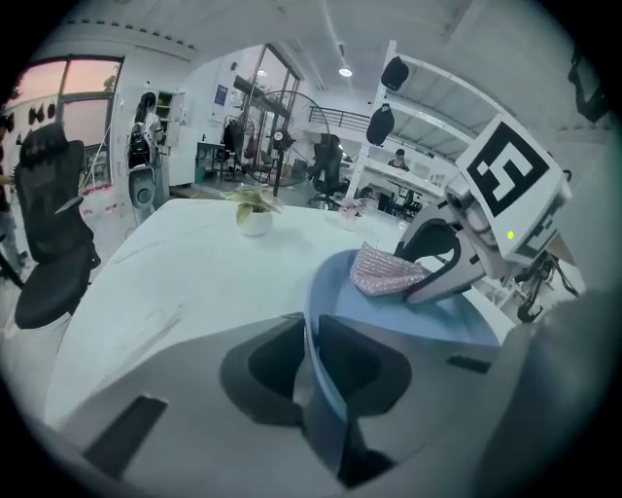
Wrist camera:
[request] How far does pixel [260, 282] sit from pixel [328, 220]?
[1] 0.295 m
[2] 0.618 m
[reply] 1
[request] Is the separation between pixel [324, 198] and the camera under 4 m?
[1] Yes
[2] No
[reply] 1
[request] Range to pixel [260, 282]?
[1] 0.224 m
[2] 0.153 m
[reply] 2
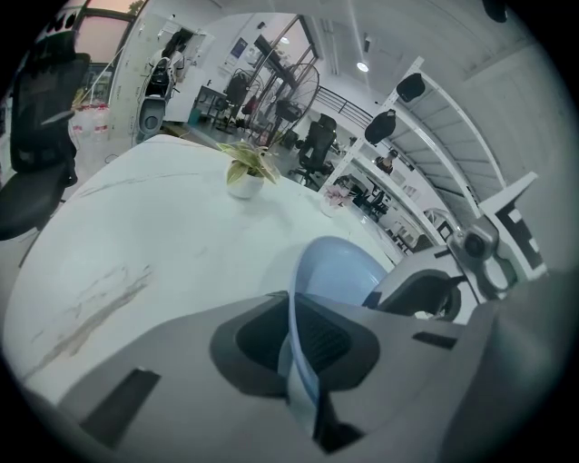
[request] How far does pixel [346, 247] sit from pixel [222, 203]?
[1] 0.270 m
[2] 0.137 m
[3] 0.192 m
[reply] 3
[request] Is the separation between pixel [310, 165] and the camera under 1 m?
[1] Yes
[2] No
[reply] 2
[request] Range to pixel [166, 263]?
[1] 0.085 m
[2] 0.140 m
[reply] 1
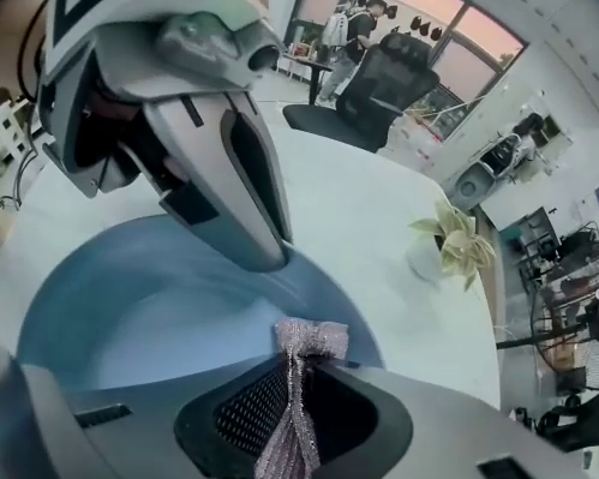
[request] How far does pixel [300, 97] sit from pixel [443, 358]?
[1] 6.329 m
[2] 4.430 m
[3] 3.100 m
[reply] 3
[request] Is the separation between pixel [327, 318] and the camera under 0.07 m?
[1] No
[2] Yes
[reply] 1
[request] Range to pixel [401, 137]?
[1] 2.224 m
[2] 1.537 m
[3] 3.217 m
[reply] 1
